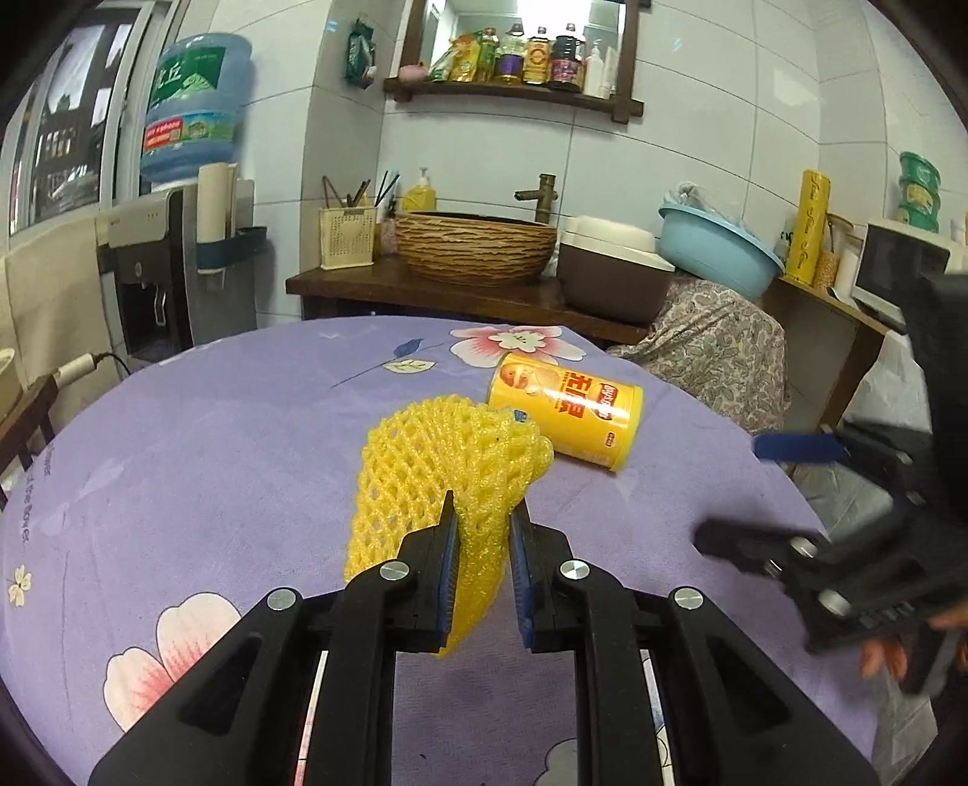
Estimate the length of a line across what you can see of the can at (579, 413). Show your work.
True size ≈ 11.0 cm
Endpoints: (490, 383), (635, 432)
Size in pixels = sqrt((635 - 490)^2 + (432 - 383)^2) = 153 px
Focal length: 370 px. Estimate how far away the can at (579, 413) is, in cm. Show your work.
Distance from the camera = focal length * true size / size in pixels = 370 * 11.0 / 153 = 26.6 cm
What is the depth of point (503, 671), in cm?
14.3
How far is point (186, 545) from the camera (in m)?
0.157
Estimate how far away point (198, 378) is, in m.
0.290
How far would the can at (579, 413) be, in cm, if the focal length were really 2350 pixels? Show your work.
Distance from the camera = focal length * true size / size in pixels = 2350 * 11.0 / 153 = 169.0 cm
